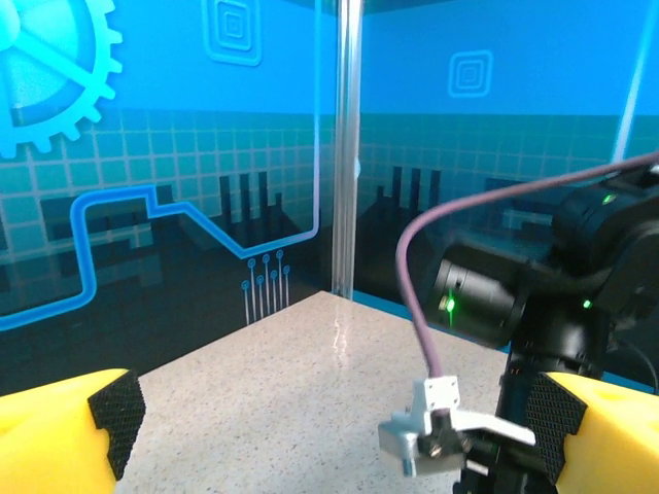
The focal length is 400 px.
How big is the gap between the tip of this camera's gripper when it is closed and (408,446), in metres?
0.149

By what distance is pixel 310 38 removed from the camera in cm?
77.0

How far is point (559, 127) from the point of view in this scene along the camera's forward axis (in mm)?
637

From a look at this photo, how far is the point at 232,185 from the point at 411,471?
0.581 m

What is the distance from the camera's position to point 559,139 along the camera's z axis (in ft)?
2.103

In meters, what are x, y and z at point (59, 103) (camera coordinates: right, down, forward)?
(-0.329, -0.174, 0.483)

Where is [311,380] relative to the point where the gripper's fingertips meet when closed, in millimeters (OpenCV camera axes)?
(-29, 175, 532)

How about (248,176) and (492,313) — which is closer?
(492,313)

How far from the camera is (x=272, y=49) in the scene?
0.709 m

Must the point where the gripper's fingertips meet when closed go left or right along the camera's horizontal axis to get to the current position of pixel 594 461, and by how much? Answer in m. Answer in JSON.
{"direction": "right", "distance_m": 0.047}

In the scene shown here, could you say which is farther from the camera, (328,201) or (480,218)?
(328,201)

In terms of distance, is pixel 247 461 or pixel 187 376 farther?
pixel 187 376

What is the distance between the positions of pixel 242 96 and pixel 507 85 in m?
0.449

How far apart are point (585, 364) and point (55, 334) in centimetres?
59.1

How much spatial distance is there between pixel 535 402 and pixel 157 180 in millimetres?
604

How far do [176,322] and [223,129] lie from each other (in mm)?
332

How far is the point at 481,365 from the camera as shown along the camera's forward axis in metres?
0.664

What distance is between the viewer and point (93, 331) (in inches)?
22.06

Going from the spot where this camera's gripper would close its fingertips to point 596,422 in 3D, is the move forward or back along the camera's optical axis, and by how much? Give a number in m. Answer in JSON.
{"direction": "back", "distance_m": 0.021}

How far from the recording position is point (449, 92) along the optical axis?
0.736 m

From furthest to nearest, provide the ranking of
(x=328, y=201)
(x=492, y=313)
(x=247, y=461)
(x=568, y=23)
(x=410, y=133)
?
(x=328, y=201), (x=410, y=133), (x=568, y=23), (x=247, y=461), (x=492, y=313)

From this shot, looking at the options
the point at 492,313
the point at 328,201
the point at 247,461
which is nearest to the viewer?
the point at 492,313

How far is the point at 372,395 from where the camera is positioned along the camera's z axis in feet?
1.943

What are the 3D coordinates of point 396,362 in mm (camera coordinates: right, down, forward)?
(113, 195, 672)

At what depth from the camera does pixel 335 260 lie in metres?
0.963

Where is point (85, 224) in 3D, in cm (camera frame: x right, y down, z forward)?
(-32.5, -2.9, 53.0)

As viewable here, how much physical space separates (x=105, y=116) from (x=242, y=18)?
28.5 cm
